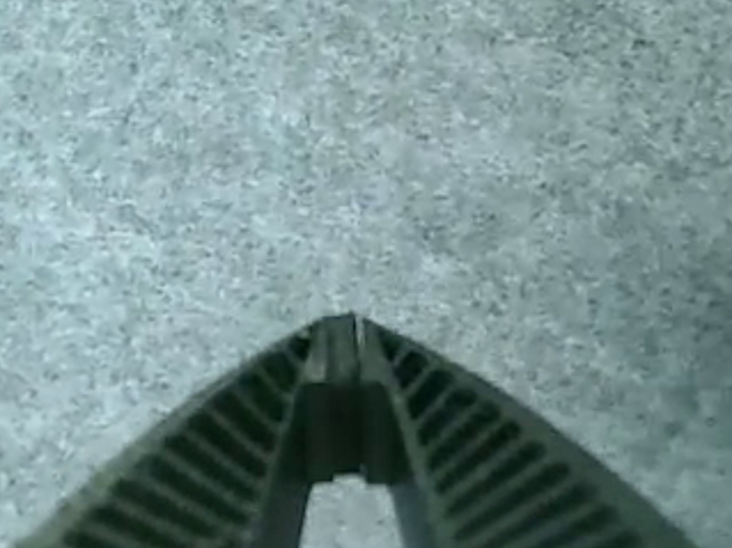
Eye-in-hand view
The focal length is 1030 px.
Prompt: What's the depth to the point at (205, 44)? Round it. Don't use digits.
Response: Ten inches.

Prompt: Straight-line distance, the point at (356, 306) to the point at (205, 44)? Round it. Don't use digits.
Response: Three inches.

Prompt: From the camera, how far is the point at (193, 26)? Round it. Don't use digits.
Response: Ten inches.

